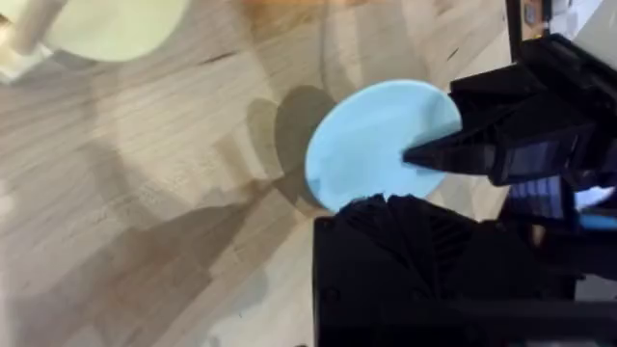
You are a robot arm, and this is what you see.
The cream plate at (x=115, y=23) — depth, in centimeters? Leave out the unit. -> 11.5
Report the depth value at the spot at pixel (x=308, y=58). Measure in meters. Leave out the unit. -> 0.277
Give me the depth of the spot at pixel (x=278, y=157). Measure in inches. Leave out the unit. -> 10.1
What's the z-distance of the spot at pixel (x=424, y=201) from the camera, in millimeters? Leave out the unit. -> 178
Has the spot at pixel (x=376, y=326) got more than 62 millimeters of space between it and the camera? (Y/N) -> Y.
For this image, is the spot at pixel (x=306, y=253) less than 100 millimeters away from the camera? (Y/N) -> N.
